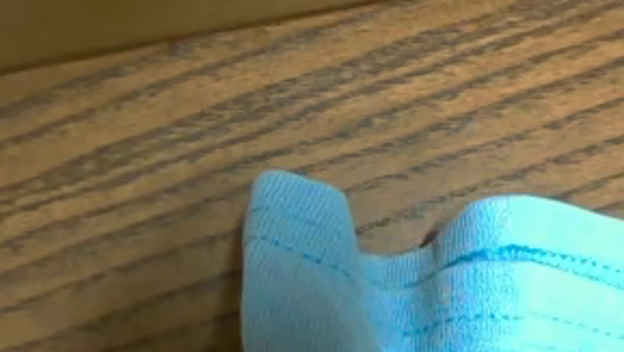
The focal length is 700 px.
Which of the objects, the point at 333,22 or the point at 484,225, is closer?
the point at 484,225

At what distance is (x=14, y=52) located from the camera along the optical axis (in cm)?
14.4

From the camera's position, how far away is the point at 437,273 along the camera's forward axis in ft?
0.435

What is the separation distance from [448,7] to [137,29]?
6.7 centimetres

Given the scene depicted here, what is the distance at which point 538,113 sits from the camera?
0.482 ft

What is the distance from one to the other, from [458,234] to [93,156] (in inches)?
2.93

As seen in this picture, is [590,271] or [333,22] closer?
[590,271]

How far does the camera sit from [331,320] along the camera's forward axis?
12.8 cm

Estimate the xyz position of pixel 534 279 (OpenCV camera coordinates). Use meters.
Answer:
(0.042, 0.020, 0.131)

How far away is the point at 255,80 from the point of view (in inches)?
5.89

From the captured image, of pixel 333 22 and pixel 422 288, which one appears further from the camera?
pixel 333 22

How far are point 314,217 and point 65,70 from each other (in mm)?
61

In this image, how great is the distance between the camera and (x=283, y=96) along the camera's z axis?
0.487 ft

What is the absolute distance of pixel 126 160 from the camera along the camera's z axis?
0.143 meters

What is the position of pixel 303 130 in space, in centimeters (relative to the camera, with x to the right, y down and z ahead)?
(-0.2, -0.9, 14.6)

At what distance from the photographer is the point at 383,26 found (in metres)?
0.154

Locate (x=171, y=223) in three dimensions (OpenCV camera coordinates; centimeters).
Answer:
(-2.7, 0.9, 13.9)

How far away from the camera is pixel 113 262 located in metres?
0.136
